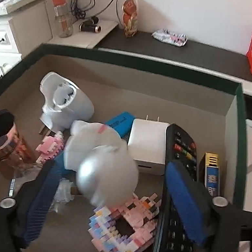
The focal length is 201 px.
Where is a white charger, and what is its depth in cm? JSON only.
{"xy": [148, 145], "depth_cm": 18.4}
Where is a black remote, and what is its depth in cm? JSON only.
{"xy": [176, 202], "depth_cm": 9.2}
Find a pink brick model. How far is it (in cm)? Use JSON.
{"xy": [125, 225], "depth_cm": 14.0}
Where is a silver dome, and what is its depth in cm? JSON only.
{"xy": [104, 166], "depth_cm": 12.7}
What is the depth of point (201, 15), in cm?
93.0
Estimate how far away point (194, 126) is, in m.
0.226
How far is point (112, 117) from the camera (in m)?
0.242
